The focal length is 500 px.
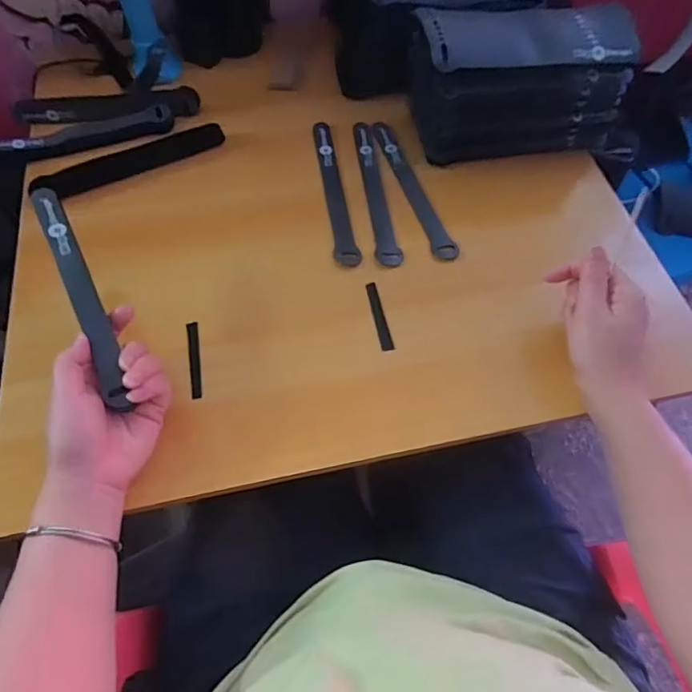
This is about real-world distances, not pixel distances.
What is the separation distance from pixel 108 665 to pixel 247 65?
0.691 meters

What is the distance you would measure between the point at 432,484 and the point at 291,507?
13.0 cm

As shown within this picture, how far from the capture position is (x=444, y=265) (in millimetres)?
491

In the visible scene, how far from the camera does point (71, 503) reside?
1.066 feet

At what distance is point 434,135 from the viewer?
1.735 ft

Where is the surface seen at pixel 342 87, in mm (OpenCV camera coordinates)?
(-5, -331, 644)

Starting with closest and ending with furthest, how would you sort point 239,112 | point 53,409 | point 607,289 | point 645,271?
point 53,409 < point 607,289 < point 645,271 < point 239,112

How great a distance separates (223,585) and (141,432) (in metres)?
0.154

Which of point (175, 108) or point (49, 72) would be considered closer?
point (175, 108)

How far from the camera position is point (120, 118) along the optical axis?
1.900 feet

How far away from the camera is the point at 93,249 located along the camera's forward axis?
0.471m

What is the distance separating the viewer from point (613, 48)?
503 mm

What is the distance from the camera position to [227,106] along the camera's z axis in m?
0.623

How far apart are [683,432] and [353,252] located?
86.5cm

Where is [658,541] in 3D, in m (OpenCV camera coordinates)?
(0.206, 0.128, 0.330)

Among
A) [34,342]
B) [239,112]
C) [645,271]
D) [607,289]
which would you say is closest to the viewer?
[607,289]

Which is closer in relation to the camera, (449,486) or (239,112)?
(449,486)

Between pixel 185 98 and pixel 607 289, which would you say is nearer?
pixel 607 289

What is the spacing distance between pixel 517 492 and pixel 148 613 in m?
0.314

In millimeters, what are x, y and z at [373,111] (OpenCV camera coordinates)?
(34, -286, 614)

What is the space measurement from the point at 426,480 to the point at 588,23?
50.2 centimetres

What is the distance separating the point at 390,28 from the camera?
24.24 inches

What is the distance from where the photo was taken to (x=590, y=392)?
38.0 centimetres
